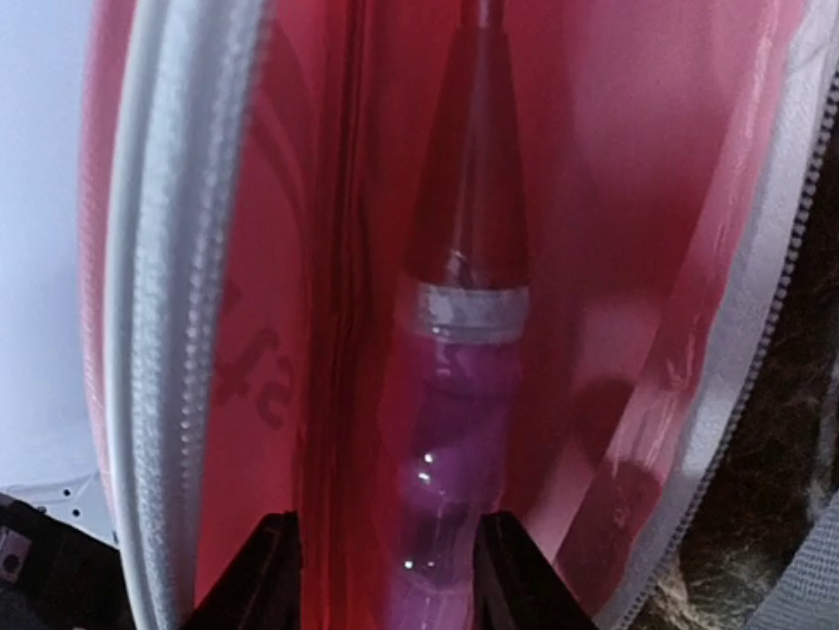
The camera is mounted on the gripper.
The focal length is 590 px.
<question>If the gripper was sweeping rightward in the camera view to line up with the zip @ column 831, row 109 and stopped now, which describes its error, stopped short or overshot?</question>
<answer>stopped short</answer>
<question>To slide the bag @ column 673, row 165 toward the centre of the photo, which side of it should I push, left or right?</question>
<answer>right</answer>
